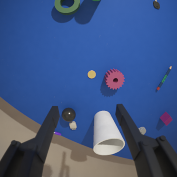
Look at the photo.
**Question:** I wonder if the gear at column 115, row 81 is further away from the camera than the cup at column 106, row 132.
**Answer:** yep

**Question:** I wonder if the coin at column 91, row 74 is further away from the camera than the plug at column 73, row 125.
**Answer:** nope

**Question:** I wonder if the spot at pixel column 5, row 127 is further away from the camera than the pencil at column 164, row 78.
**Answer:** yep

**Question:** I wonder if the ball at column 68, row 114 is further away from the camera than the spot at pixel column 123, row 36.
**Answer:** yep

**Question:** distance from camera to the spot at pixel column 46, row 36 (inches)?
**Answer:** about 8.2in

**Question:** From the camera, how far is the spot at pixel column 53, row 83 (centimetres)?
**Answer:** about 25.8cm

